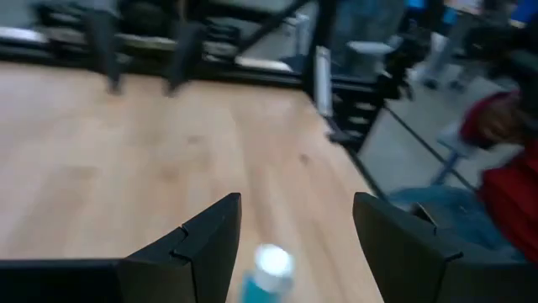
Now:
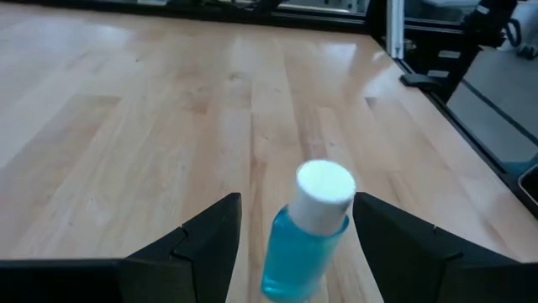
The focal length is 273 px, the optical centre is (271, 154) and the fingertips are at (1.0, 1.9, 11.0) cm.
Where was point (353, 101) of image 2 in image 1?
[291, 159]
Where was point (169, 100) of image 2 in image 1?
[140, 168]
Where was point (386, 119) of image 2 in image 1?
[316, 175]
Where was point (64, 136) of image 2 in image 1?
[54, 209]
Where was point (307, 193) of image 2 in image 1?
[264, 271]
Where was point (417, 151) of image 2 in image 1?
[337, 201]
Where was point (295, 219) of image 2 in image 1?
[259, 285]
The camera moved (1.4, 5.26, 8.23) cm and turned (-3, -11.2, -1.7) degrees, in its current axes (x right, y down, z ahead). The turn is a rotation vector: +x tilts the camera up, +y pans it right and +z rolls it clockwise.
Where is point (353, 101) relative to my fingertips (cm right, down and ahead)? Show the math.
Match in image 1: (291, 159)
Lens distortion: small
With the camera's turn undone = (291, 159) rotated by (3, 11.2, 1.7) degrees = (346, 146)
Parallax in y = 146 − 101 = 45 px
Pixels from centre = 146 − 154 = -8 px
Depth = (focal length × move down − pixels from centre × move ahead) ÷ parallax = (273 × 5.26 − (-8) × 8.23) ÷ 45 = (1435.98 − (-65.84)) ÷ 45 = 1501.82 ÷ 45 = 33.4 cm
Right of the camera = (x − centre x) × depth ÷ focal length = (353 − 271) × 33.4 ÷ 273 = 10.0 cm
Down from the camera = (y − centre y) × depth ÷ focal length = (101 − 154) × 33.4 ÷ 273 = -6.5 cm
From the fingertips = (right, down, depth) − fingertips = (10.0, -6.5, 33.4) − (1.0, 1.9, 11.0) = (9.0, -8.4, 22.4) cm
Would closing now pinch that exact spot? no
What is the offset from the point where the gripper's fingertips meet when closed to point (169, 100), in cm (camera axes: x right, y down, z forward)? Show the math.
Match in image 1: (140, 168)
Lens distortion: small
With the camera's turn undone = (140, 168) rotated by (3, 11.2, 1.7) degrees = (201, 150)
Parallax in y = 150 − 100 = 50 px
Pixels from centre = 150 − 154 = -4 px
Depth = (focal length × move down − pixels from centre × move ahead) ÷ parallax = (273 × 5.26 − (-4) × 8.23) ÷ 50 = (1435.98 − (-32.92)) ÷ 50 = 1468.9 ÷ 50 = 29.4 cm
Right of the camera = (x − centre x) × depth ÷ focal length = (169 − 271) × 29.4 ÷ 273 = -11.0 cm
Down from the camera = (y − centre y) × depth ÷ focal length = (100 − 154) × 29.4 ÷ 273 = -5.8 cm
From the fingertips = (right, down, depth) − fingertips = (-11.0, -5.8, 29.4) − (1.0, 1.9, 11.0) = (-12.0, -7.7, 18.4) cm
Would closing now pinch that exact spot? no
